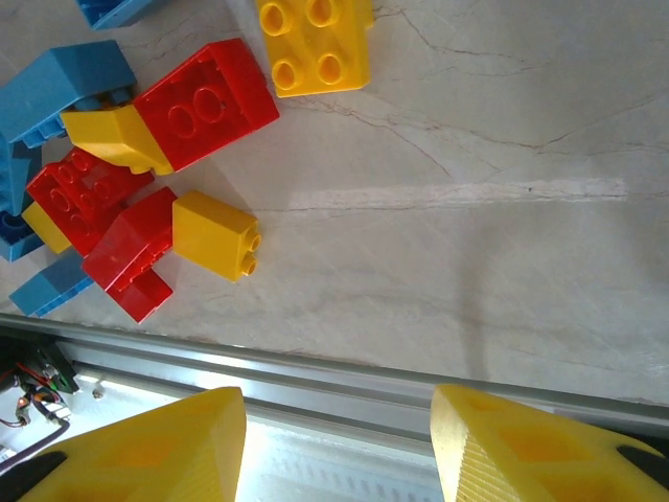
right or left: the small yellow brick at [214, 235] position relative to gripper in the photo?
left
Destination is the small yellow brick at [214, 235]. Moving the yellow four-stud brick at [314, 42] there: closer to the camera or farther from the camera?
farther
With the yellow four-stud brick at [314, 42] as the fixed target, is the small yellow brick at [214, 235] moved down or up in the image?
up
